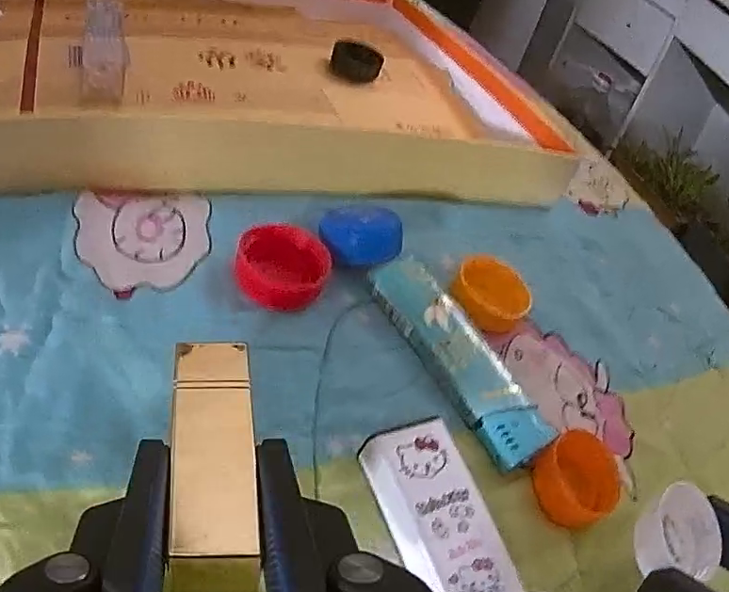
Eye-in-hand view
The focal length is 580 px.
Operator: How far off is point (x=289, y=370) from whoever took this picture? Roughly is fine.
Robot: Approximately 7 inches.
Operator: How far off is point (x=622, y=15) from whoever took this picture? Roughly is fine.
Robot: Approximately 50 inches.
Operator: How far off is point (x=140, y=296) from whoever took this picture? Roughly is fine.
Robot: Approximately 6 inches.
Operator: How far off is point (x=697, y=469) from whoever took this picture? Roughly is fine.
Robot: Approximately 8 inches.
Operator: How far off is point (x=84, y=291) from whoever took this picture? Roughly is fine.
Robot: Approximately 6 inches.
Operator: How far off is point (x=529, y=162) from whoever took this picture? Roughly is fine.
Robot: Approximately 11 inches.
